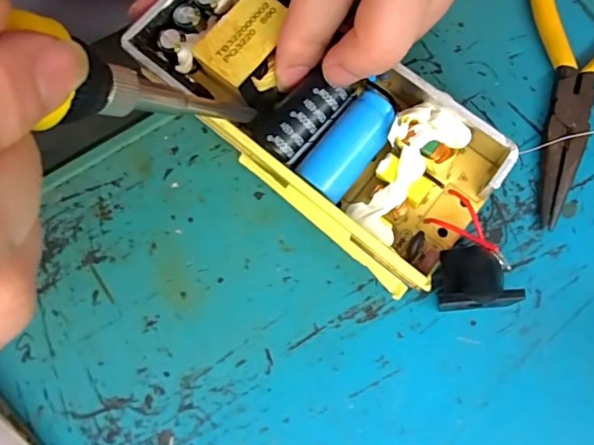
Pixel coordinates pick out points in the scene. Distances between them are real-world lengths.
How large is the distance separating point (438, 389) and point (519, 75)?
4.65 inches

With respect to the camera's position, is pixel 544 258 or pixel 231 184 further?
pixel 231 184

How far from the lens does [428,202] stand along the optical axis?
0.169 meters

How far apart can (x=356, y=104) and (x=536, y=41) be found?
81 mm

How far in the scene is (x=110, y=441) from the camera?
178 mm

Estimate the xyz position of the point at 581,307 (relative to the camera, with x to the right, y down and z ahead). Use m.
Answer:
(0.097, 0.029, 0.159)

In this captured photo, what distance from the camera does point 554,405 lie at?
0.157 m

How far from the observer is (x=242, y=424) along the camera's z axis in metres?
0.172

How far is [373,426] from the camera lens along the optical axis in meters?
0.166

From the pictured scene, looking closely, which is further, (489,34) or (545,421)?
(489,34)

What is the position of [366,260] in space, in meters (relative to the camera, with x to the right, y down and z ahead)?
(0.022, 0.011, 0.154)

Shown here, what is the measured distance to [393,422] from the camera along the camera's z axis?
0.165 metres

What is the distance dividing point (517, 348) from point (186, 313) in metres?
0.113

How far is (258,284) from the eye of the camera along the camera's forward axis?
0.179m

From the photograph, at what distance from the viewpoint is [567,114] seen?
0.162 metres

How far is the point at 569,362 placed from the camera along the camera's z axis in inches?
6.18

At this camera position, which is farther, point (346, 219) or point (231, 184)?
point (231, 184)

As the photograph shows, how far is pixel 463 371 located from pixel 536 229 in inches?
2.15

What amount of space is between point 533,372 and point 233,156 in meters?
0.128

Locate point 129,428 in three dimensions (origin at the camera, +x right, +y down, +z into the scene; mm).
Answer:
(-52, 65, 177)

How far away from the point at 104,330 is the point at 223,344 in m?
0.041
